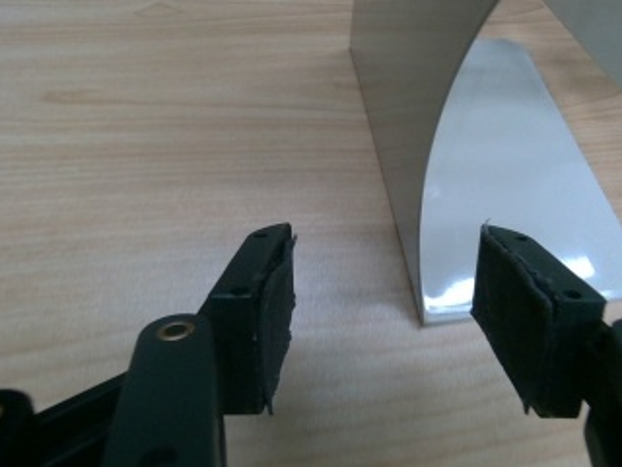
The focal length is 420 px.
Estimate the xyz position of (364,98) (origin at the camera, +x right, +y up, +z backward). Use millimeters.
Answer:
(23, 57, -176)

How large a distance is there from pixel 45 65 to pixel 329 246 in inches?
5.72

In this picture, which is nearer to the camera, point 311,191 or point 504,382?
point 504,382

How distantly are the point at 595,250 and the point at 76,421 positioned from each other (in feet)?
0.522

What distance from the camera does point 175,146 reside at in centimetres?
16.4

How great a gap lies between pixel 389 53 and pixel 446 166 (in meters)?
0.050

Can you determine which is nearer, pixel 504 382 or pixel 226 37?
pixel 504 382

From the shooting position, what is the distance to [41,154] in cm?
16.1

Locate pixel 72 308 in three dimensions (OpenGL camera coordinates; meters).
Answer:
(-0.071, -0.022, -0.131)

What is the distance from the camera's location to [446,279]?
13.7 centimetres

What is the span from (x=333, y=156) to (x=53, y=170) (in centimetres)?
10.1

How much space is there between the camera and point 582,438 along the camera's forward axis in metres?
0.110

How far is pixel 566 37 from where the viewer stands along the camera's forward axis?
20.6 centimetres

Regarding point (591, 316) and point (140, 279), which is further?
point (140, 279)

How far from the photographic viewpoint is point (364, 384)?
0.120 meters

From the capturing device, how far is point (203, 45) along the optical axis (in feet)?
0.638

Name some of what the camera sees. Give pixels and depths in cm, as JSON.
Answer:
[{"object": "metal rack", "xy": [504, 195], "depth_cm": 15.5}]

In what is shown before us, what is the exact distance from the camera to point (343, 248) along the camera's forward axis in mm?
143
